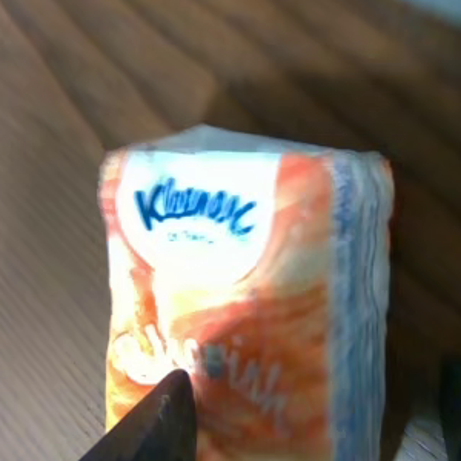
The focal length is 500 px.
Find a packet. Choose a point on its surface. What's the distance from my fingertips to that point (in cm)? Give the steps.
Where the fingertips would meet: at (300, 403), depth ≈ 9.5 cm
Packet: at (246, 215), depth ≈ 8.4 cm
Forward = object depth - fingertip depth = 8.4 - 9.5 = -1.1 cm
Right of the fingertips ≈ -0.9 cm
Down from the fingertips ≈ -3.6 cm
Straight-line distance = sqrt(forward^2 + right^2 + down^2) = sqrt((-1.1)^2 + (-0.9)^2 + (-3.6)^2) = 3.9 cm
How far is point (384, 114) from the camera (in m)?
0.106
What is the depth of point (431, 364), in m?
0.101
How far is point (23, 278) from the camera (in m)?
0.150
